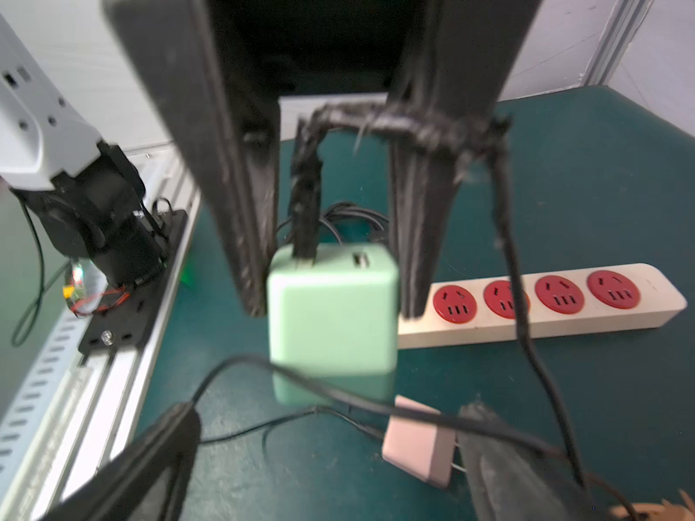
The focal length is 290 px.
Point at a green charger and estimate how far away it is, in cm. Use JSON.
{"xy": [332, 295], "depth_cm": 8.0}
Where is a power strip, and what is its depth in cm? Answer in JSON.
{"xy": [645, 299], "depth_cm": 25.3}
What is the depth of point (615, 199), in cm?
37.4
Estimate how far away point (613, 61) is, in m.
0.54
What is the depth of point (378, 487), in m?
0.21
